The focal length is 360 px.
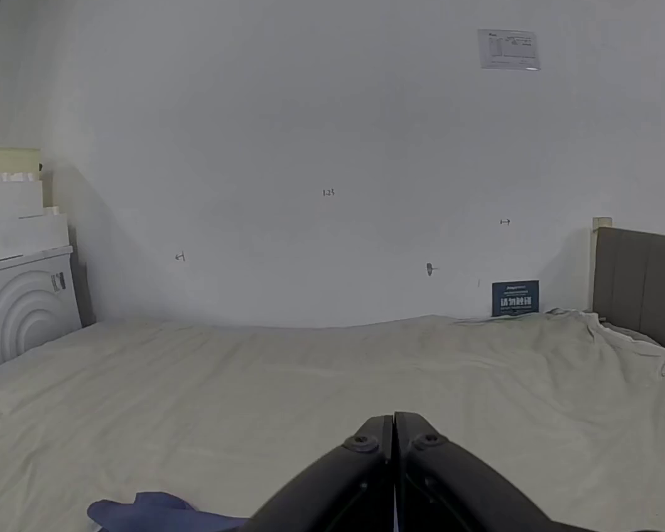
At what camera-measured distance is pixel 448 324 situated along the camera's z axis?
108.4cm

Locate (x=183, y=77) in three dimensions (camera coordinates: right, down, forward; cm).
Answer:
(-63.4, -74.7, 126.0)

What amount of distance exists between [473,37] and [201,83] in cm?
103.5

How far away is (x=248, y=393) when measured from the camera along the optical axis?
75.5 cm

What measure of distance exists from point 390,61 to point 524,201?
67.0 cm

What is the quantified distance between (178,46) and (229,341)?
3.927ft

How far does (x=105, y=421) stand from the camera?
0.623m

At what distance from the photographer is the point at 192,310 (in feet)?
4.588

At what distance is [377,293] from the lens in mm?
1225

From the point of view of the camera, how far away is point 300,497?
6.6 centimetres

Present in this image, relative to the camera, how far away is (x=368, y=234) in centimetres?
120.1

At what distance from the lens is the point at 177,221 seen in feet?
4.447

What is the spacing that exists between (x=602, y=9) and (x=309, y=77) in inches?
46.42

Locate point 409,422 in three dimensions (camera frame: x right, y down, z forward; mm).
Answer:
(21, 46, 96)

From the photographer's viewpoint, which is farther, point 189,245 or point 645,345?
point 189,245

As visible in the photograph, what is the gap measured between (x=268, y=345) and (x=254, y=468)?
567mm

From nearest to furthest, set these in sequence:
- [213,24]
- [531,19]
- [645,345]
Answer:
1. [645,345]
2. [531,19]
3. [213,24]

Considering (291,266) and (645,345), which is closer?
(645,345)

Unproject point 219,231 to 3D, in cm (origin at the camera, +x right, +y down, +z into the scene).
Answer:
(-43.1, -12.7, 131.9)

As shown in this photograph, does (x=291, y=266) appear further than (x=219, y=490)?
Yes

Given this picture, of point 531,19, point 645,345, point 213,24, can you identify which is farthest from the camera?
point 213,24

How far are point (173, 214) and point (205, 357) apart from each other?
65.3 centimetres

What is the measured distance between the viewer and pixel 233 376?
85.2 cm
